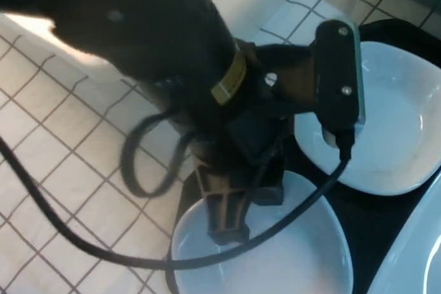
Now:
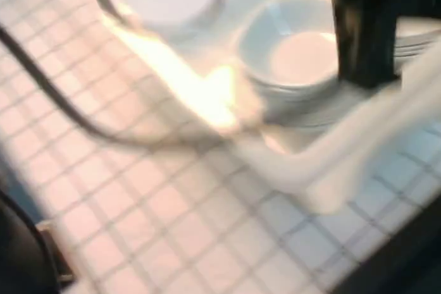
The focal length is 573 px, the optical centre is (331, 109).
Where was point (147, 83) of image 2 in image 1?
out of view
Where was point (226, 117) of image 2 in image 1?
hidden
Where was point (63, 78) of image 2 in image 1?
out of view
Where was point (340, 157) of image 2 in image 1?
hidden
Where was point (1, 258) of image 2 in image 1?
out of view
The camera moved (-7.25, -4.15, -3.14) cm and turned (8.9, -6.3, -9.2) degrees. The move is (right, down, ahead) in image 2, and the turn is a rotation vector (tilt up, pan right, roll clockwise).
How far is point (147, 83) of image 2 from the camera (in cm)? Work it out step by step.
Match in image 1: out of view, so can't triangulate
Depth by eye ~ 68.9 cm
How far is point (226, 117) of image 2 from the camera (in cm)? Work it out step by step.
Match in image 1: hidden, so can't triangulate
Depth by eye ~ 47.5 cm
